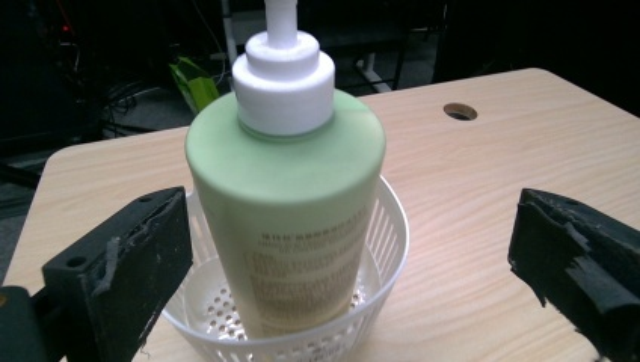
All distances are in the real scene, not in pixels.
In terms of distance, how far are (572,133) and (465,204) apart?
24.9 centimetres

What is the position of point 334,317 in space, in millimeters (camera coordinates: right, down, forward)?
(8, 74, 177)

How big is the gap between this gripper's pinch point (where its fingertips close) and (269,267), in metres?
0.04

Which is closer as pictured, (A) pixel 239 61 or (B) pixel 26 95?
(A) pixel 239 61

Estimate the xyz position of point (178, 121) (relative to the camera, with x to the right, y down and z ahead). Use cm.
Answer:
(-67.0, -28.4, 155.1)

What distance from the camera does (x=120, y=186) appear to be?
1.179ft

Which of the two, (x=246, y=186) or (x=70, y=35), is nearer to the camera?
(x=246, y=186)

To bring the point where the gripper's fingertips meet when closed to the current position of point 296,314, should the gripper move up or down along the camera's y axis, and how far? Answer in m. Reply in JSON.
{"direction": "down", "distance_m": 0.057}

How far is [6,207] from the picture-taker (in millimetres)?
1156

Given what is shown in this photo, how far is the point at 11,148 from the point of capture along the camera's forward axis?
49.19 inches

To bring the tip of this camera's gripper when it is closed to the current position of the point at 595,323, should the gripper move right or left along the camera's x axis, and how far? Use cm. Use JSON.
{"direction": "right", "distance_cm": 4.4}

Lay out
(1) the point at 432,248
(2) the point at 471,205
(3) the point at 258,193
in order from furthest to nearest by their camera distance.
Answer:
(2) the point at 471,205 > (1) the point at 432,248 > (3) the point at 258,193

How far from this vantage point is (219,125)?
0.414ft

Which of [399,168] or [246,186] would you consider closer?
[246,186]

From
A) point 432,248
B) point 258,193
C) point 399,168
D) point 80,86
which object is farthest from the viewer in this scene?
point 80,86

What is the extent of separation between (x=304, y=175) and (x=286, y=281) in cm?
5.2

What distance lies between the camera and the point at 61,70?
1.22 m

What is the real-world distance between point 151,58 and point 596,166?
5.332ft

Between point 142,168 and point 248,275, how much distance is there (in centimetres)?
30.5

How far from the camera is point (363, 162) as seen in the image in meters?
0.12

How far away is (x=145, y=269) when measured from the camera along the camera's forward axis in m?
0.07

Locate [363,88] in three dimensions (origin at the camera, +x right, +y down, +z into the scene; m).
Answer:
(0.230, -0.500, 1.759)

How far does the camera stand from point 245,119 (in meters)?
0.12

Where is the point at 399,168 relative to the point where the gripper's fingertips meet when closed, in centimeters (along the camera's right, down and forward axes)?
(8.6, -2.3, 28.3)

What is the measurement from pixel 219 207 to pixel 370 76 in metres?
1.86

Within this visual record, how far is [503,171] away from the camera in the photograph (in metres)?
0.40

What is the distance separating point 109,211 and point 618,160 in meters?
0.61
